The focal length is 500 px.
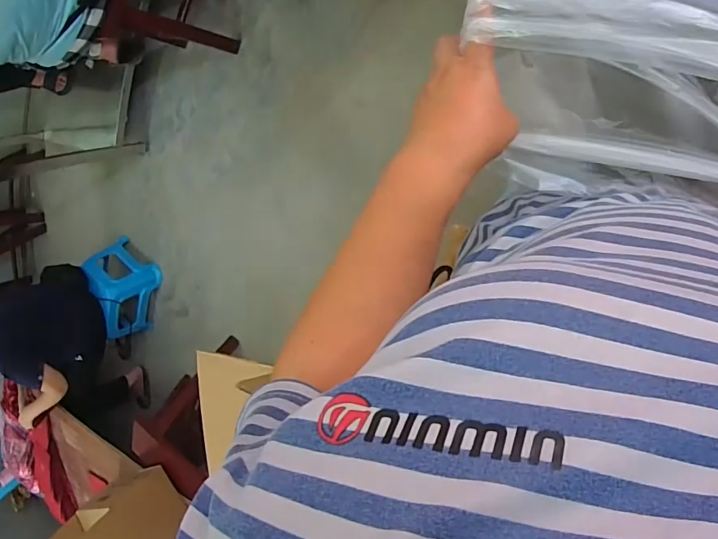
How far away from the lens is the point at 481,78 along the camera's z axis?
1.132 ft

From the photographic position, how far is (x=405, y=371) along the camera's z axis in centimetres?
16.2

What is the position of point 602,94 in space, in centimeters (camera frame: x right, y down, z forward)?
(20.4, -16.1, 39.0)

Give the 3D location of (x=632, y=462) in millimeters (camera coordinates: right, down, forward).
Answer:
(76, 56, 121)

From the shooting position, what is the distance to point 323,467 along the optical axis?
0.147m

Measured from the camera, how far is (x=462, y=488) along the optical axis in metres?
0.124

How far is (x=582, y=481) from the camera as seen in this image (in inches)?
4.75

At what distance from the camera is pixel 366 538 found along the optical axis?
0.123 m

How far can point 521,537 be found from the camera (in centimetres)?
11.6

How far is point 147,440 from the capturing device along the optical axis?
4.413 ft

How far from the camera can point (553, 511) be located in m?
0.119

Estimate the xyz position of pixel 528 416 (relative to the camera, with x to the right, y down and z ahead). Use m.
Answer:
(0.049, 0.044, 0.139)
